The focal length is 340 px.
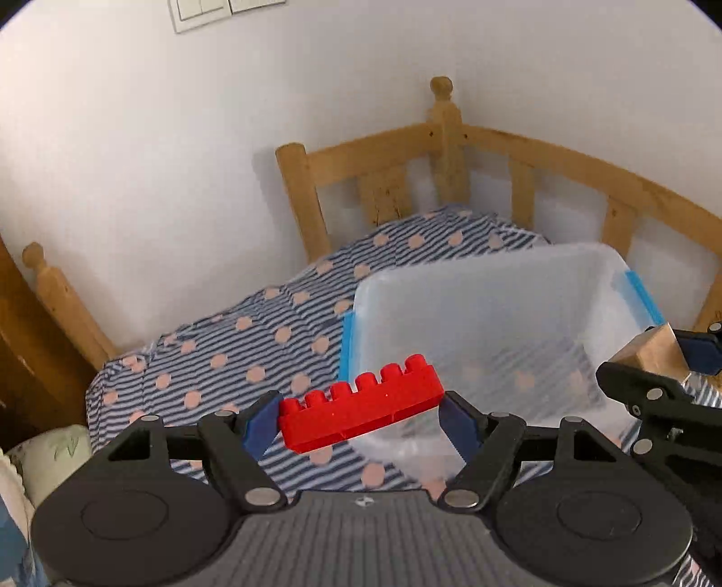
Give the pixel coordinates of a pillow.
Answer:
(45, 456)

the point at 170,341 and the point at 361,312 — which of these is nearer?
the point at 361,312

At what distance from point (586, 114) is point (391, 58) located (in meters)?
0.325

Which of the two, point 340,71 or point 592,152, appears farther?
point 340,71

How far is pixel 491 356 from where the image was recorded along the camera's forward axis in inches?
14.83

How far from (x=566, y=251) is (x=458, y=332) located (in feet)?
0.484

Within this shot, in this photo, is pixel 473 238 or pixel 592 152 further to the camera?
pixel 473 238

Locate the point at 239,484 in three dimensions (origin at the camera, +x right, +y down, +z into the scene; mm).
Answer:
(-26, 36, 62)

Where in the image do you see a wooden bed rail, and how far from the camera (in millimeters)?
(541,153), 378 millimeters

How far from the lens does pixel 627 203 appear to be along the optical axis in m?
0.288

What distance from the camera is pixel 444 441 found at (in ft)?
0.645

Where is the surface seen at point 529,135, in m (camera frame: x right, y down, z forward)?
(0.264, -0.280, 0.411)

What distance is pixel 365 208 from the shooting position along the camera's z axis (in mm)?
545

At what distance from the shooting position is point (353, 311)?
0.293 metres

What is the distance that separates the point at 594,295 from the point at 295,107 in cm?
48.2

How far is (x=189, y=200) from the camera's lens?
0.448m

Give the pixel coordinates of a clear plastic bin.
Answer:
(474, 289)

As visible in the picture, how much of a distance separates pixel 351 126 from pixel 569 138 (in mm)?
342

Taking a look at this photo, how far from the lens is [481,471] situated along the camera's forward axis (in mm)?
67

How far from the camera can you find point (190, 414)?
0.391 m

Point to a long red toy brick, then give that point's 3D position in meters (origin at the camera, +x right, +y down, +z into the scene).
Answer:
(361,408), at (0.001, 0.038, 0.133)

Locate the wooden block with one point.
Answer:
[651, 352]
